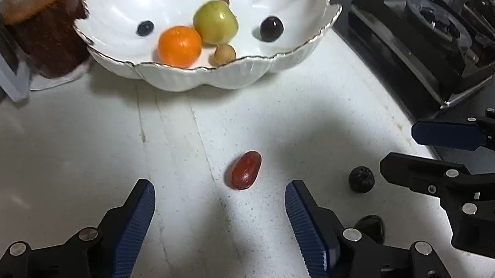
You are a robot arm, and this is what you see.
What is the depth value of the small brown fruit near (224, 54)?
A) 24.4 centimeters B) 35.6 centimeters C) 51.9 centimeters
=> A
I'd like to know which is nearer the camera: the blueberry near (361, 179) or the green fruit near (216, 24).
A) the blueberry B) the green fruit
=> A
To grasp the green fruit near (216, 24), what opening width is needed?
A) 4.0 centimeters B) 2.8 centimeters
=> A
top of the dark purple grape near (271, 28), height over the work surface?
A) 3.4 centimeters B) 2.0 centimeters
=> A
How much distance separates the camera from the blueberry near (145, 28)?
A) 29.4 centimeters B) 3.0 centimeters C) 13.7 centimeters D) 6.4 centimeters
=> A
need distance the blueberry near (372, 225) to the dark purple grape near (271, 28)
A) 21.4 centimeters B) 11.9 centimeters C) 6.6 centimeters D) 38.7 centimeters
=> A
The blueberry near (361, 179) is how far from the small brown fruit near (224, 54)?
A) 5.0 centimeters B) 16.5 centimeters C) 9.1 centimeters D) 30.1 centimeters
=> B
